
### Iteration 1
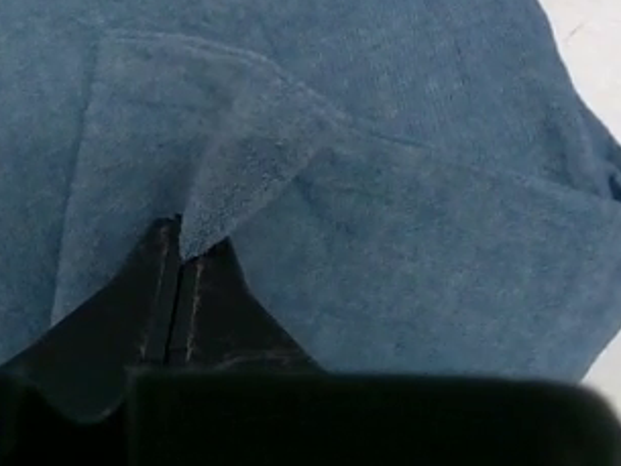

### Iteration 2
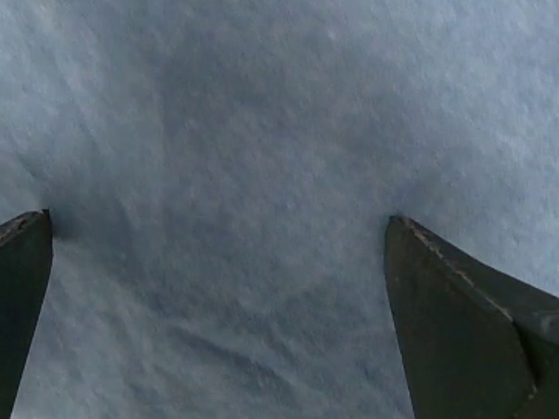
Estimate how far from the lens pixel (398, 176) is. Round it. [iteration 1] 18 cm
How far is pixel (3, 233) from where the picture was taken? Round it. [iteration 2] 12 cm
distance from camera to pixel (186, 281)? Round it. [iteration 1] 11 cm
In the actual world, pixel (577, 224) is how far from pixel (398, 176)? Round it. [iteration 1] 4 cm
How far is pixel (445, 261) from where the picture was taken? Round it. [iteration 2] 11 cm
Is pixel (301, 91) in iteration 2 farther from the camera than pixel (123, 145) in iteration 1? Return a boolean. false
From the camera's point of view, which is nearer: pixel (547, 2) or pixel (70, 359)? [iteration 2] pixel (547, 2)
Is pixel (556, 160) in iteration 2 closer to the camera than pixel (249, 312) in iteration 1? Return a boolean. false
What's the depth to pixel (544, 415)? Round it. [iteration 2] 8 cm
